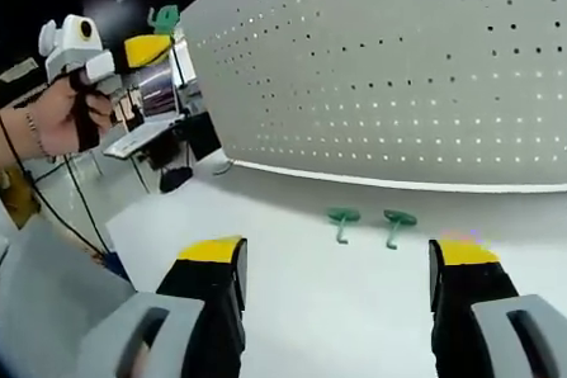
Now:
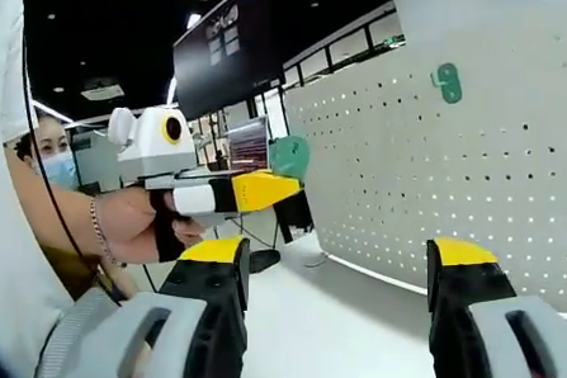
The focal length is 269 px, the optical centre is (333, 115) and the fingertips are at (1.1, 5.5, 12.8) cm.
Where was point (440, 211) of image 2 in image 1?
[329, 103]
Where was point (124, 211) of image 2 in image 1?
[52, 100]
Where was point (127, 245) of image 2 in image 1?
[55, 133]
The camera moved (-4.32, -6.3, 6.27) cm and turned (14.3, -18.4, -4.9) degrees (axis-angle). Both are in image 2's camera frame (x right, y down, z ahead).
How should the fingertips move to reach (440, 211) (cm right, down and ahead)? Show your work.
Match in image 1: (329, 103)
Lens distortion: too large to triangulate
Depth ≈ 31.0 cm
Right of the camera ≈ 13.8 cm
Down from the camera ≈ 12.3 cm
Offset = (right, down, depth) − fingertips = (13.8, 12.3, 31.0) − (1.1, 5.5, 12.8) = (12.7, 6.8, 18.2) cm
Would the fingertips close on that exact spot? no
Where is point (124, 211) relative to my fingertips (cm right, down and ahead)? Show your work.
Match in image 1: (52, 100)
Lens distortion: too large to triangulate
Depth ≈ 16.3 cm
Right of the camera ≈ -17.4 cm
Down from the camera ≈ 8.0 cm
Offset = (right, down, depth) − fingertips = (-17.4, 8.0, 16.3) − (1.1, 5.5, 12.8) = (-18.5, 2.5, 3.5) cm
Would the fingertips close on that exact spot? no
